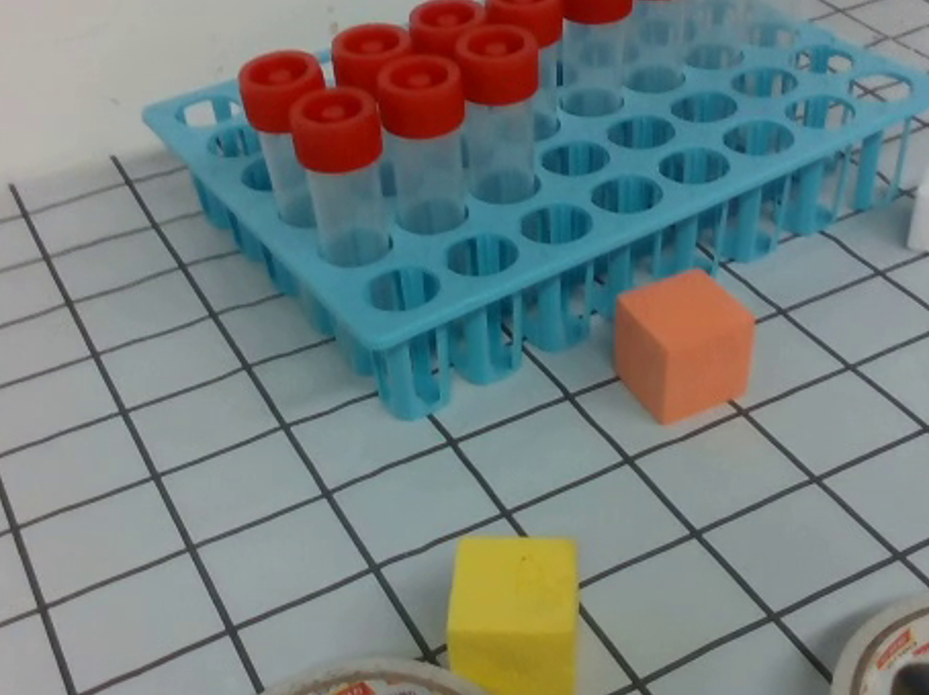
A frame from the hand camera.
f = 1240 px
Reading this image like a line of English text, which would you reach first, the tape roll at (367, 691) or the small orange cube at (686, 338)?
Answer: The tape roll.
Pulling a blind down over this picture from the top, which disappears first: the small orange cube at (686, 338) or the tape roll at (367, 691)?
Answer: The small orange cube.
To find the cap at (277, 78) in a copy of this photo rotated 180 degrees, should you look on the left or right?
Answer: Right.
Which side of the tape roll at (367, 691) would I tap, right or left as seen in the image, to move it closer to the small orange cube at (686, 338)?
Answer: Left.
